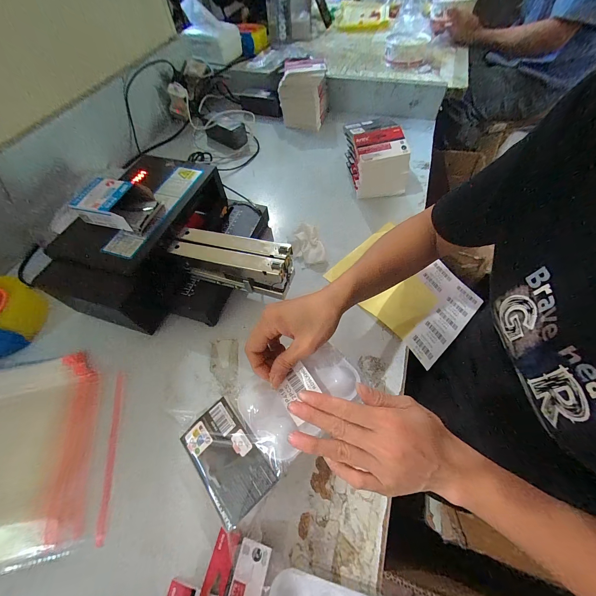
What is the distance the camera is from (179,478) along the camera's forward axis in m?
0.33

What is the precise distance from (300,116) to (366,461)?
830 mm

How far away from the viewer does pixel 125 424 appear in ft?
1.20

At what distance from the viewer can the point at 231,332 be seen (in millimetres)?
430

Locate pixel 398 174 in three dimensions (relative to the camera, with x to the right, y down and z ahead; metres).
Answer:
(0.210, -0.256, 0.538)

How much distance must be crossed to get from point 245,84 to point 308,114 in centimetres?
22.7

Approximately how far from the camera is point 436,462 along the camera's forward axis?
22.4 centimetres

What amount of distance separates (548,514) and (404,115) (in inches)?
33.94

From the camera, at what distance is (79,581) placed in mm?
281

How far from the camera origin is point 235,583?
0.27 metres

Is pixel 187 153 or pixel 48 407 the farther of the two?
pixel 187 153

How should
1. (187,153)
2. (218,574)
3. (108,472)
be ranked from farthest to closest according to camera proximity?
(187,153), (108,472), (218,574)

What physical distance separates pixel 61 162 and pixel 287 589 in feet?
2.71

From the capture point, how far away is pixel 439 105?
2.304 ft

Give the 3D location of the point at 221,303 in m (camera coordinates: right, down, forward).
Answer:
(-0.130, 0.010, 0.436)

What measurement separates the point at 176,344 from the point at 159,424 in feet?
0.38

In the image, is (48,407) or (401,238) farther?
(48,407)

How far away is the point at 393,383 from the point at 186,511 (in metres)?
0.31

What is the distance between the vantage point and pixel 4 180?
477 mm

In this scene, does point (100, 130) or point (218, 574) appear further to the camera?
point (100, 130)

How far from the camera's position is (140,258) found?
1.216 feet

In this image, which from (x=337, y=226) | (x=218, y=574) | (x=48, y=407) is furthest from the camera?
(x=337, y=226)

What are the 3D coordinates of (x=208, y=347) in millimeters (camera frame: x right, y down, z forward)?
(-145, 80, 418)
